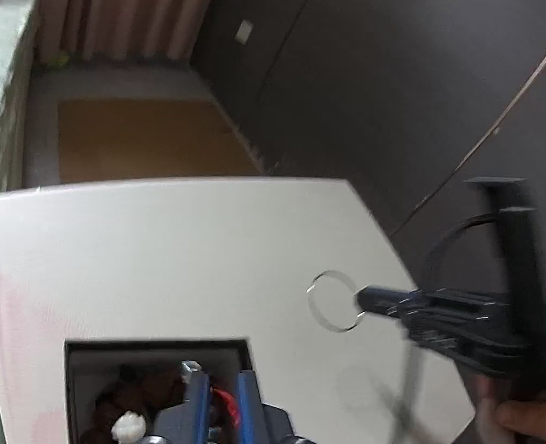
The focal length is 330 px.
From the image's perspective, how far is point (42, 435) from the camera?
131 millimetres

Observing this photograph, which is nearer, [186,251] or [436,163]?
[186,251]

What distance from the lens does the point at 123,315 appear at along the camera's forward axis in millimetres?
214

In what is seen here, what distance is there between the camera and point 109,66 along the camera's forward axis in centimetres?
135.9

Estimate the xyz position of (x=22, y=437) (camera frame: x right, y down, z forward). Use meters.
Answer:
(-0.147, 0.121, 0.123)

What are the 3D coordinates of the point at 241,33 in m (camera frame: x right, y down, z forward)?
(-0.097, -0.823, 1.267)

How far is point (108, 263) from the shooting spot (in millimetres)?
236

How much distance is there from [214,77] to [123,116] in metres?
0.529

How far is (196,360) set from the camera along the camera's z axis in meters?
0.178

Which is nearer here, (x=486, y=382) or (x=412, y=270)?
(x=486, y=382)

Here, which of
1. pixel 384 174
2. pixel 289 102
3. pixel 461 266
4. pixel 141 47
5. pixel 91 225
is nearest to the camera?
pixel 91 225

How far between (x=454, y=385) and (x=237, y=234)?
30.6 cm

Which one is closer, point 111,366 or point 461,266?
point 111,366

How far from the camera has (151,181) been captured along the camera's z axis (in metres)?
0.317

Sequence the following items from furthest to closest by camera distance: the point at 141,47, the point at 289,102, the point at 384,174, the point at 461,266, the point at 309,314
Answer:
the point at 141,47
the point at 289,102
the point at 384,174
the point at 461,266
the point at 309,314

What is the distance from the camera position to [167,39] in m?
1.440

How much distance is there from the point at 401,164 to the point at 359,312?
0.564m

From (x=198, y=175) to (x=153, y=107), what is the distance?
43.2 centimetres

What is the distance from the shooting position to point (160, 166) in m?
1.023

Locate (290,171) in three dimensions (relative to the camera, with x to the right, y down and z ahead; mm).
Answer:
(60, -172, 1116)

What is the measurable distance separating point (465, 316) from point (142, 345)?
19.3 centimetres

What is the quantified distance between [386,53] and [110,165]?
857 millimetres

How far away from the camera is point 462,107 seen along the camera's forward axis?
0.634 meters
